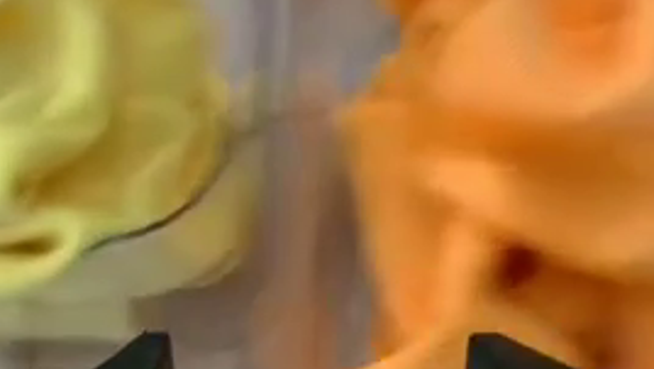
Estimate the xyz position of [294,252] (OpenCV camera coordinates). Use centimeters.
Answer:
(-1.4, 2.9, 32.7)

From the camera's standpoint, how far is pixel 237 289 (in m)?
0.322

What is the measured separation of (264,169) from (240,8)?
10.5 cm

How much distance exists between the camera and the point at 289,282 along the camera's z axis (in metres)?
0.319

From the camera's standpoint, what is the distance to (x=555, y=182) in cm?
22.9

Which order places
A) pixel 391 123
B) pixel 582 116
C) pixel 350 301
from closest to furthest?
pixel 582 116 < pixel 391 123 < pixel 350 301

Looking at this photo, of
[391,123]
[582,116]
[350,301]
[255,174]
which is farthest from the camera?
[255,174]

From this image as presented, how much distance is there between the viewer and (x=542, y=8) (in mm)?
254

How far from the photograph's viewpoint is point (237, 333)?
31.1 centimetres

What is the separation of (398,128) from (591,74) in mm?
67

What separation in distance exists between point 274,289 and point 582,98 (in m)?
0.147

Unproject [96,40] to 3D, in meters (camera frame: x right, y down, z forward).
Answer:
(-0.081, -0.050, 0.271)

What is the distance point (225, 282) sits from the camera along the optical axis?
0.324 m

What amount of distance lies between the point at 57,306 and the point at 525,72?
0.172m

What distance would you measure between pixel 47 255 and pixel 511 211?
13.3 cm

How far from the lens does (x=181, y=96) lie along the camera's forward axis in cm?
28.7

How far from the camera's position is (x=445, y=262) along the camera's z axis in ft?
0.726

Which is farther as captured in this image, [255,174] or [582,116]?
[255,174]

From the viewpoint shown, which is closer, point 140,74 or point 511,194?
point 511,194

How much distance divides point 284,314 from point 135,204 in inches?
3.65

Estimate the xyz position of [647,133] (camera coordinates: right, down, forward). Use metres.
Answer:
(0.086, -0.013, 0.223)

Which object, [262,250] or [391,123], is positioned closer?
[391,123]

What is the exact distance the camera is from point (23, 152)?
0.236 metres
